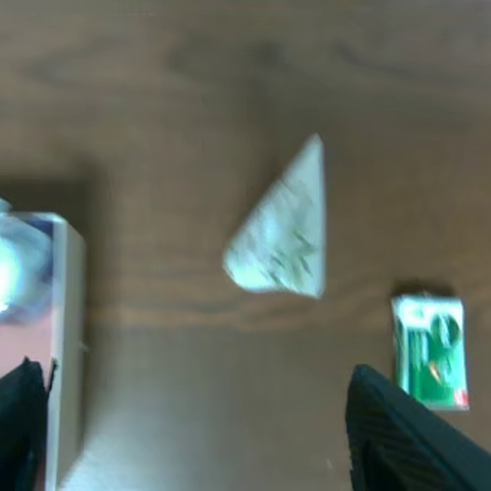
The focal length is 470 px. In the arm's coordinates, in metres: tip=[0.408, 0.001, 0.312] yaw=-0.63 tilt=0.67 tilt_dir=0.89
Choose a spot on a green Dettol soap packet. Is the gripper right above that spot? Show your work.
Green Dettol soap packet: at (428, 315)
Where the gripper would land: (181, 359)
Gap right in the image ≈ 0.208 m
Gap up in the image ≈ 0.038 m
Image right, in the arm's axes = (cos(yaw), sin(yaw)) = (cos(-0.63), sin(-0.63)) = (0.808, -0.589)
Image up, in the arm's axes = (-sin(yaw), cos(yaw)) = (0.589, 0.808)
Move = gap right * image right + gap up * image up = 0.208 * (0.808, -0.589) + 0.038 * (0.589, 0.808) = (0.190, -0.092) m
Goal = tip + move = (0.408, 0.001) + (0.190, -0.092) = (0.598, -0.091) m
Length of the move = sqrt(0.190^2 + (-0.092)^2) = 0.211 m
Lined up (within 0.02 m)? 0.211 >= 0.02, so no
